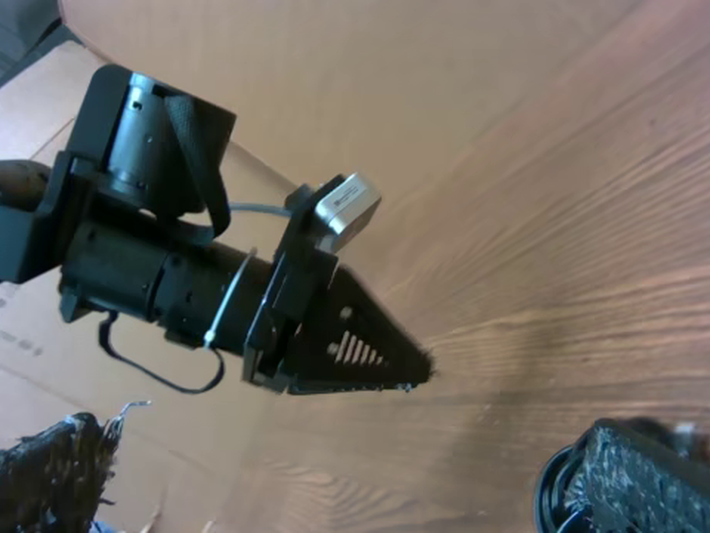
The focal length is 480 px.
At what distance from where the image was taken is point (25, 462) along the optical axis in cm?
7.3

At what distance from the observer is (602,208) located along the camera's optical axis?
38.3 centimetres

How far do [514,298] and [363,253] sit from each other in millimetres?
593

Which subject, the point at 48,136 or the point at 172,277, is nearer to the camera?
the point at 172,277

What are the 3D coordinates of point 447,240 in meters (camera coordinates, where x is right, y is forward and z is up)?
(0.123, 0.636, 0.034)

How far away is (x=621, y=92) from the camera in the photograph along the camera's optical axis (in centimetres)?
44.8

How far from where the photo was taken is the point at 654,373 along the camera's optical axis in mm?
266

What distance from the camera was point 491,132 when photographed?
0.707 metres

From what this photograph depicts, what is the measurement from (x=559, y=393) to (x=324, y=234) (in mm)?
190

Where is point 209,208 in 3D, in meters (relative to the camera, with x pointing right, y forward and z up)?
(-0.077, 0.255, 0.031)

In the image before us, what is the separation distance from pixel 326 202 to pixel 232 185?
864mm

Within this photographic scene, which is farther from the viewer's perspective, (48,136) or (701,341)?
(48,136)

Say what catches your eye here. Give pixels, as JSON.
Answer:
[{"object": "cables", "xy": [555, 481]}]

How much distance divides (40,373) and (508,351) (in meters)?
0.828

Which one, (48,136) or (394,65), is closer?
(394,65)

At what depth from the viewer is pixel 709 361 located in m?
0.243

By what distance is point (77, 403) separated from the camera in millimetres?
858

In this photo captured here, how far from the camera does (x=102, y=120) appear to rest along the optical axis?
232 mm
